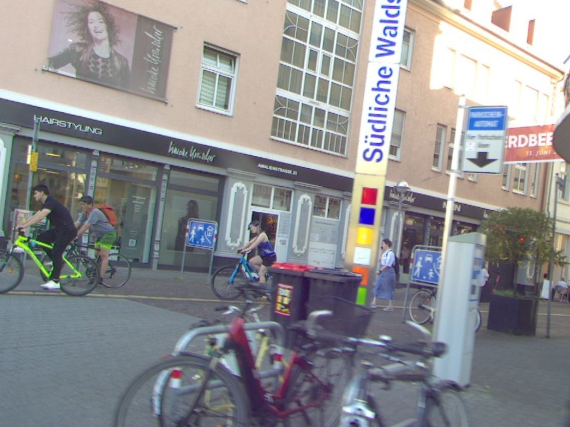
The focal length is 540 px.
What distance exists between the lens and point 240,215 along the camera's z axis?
17.4 m

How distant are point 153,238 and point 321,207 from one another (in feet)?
23.4

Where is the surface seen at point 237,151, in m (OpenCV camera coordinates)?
(-1.40, -1.86, 17.33)

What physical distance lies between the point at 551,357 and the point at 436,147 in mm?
18383

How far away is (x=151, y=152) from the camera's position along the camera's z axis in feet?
52.8

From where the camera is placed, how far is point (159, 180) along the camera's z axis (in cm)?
1654

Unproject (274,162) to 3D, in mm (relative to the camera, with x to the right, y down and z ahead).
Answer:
(-274, -1580, 17868)

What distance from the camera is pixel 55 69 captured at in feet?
49.3

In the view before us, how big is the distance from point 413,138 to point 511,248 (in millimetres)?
10891

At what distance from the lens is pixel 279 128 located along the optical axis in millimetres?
18360

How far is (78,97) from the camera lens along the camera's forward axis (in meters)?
15.3

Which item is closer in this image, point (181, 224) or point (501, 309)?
point (501, 309)

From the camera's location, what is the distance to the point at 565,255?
88.7ft

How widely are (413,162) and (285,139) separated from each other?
19.1 ft

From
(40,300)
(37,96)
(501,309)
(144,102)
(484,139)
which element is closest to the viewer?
(484,139)

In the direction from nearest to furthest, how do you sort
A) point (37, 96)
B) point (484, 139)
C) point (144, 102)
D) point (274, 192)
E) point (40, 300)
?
1. point (484, 139)
2. point (40, 300)
3. point (37, 96)
4. point (144, 102)
5. point (274, 192)

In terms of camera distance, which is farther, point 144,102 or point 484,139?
point 144,102

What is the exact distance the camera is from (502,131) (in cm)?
563

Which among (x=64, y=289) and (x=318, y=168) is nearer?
(x=64, y=289)

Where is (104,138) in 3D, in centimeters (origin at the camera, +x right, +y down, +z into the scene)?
(-471, -190, 1548)

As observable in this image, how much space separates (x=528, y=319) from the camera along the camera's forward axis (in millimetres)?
10859

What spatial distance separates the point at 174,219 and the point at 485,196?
1387 centimetres

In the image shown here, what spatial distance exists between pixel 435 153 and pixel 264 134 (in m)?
7.92
